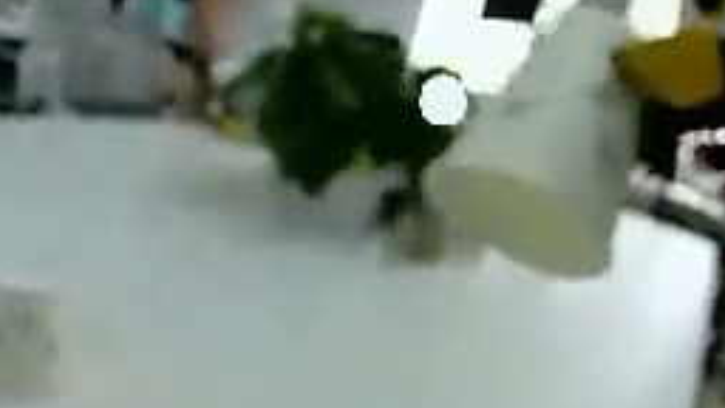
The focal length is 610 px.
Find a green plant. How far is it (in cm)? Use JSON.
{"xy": [329, 92], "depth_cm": 76.9}
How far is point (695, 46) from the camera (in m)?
0.193
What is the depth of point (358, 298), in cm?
67.5
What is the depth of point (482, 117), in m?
0.201
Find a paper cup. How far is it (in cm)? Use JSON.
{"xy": [531, 182], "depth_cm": 17.7}
